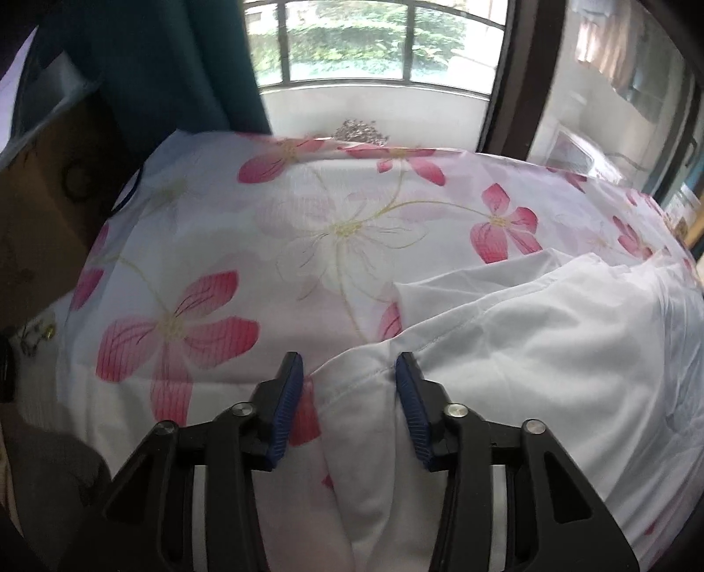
Q: depth from camera for point (352, 170)
A: Around 0.221 meters.
Q: depth from camera for point (230, 167)
A: Around 0.203 meters.
Q: depth from camera for point (437, 116)
A: Around 1.429 meters.
Q: depth from camera for point (340, 203)
A: Around 0.195 meters.
Q: depth from camera for point (511, 311)
A: Around 0.134 meters.
Q: depth from camera for point (481, 185)
A: Around 0.221 meters.
